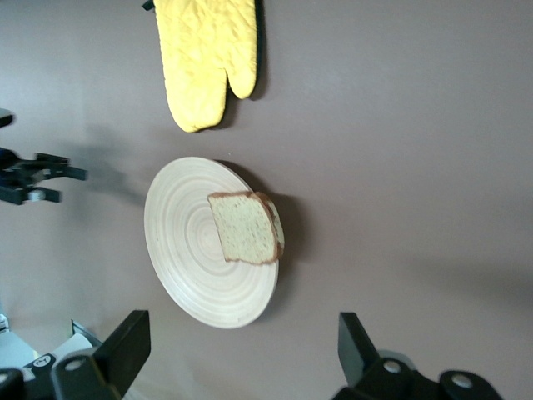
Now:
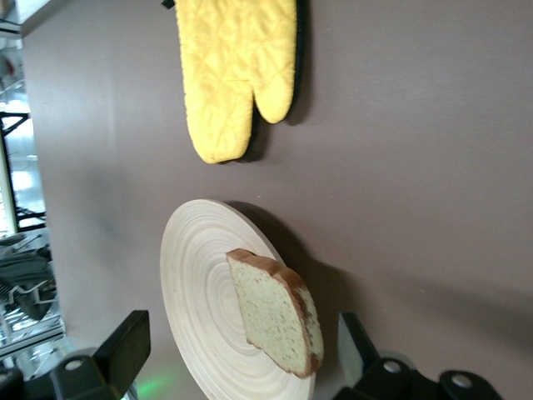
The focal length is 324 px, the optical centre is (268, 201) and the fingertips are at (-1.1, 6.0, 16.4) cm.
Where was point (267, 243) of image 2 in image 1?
[241, 180]
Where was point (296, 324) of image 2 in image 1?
[267, 224]
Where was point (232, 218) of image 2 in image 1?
[212, 168]
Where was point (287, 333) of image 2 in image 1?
[260, 234]
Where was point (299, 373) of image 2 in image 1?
[269, 260]
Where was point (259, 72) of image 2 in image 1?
[232, 63]
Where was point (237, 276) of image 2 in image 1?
[218, 210]
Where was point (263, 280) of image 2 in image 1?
[241, 203]
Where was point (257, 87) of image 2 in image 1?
[230, 73]
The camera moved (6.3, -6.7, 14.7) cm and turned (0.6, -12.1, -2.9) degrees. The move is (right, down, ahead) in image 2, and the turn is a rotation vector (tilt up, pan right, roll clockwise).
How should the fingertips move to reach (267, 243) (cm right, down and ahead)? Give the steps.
Same point in image 1: (241, 180)
Lens distortion: small
Corrected for the turn = (241, 180) rotated by (-0.6, 12.1, 2.9) degrees = (311, 184)
Parallax in y = 184 - 243 = -59 px
Pixels from centre = 184 - 201 = -17 px
Depth = (focal length * move down - pixels from centre * move ahead) / parallax = (324 * (-6.7) - (-17) * 14.7) / (-59) = (-2170.8 - (-249.9)) / (-59) = -1920.9 / (-59) = 32.6 cm
Right of the camera = (x - centre x) * depth / focal length = (267 - 268) * 32.6 / 324 = -0.1 cm
Down from the camera = (y - centre y) * depth / focal length = (243 - 201) * 32.6 / 324 = 4.2 cm
Offset = (right, down, depth) - fingertips = (-0.1, 4.2, 32.6) - (-1.1, 6.0, 16.4) = (1.0, -1.8, 16.2) cm
Between the fingers? no
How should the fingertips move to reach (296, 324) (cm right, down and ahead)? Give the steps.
Same point in image 1: (267, 224)
Lens distortion: small
Corrected for the turn = (267, 224) rotated by (-0.6, 12.1, 2.9) degrees = (335, 230)
Parallax in y = 230 - 324 = -94 px
Pixels from centre = 230 - 201 = 29 px
Depth = (focal length * move down - pixels from centre * move ahead) / parallax = (324 * (-6.7) - 29 * 14.7) / (-94) = (-2170.8 - 426.3) / (-94) = -2597.1 / (-94) = 27.6 cm
Right of the camera = (x - centre x) * depth / focal length = (296 - 268) * 27.6 / 324 = 2.4 cm
Down from the camera = (y - centre y) * depth / focal length = (324 - 201) * 27.6 / 324 = 10.5 cm
Offset = (right, down, depth) - fingertips = (2.4, 10.5, 27.6) - (-1.1, 6.0, 16.4) = (3.5, 4.5, 11.2) cm
Between the fingers? no
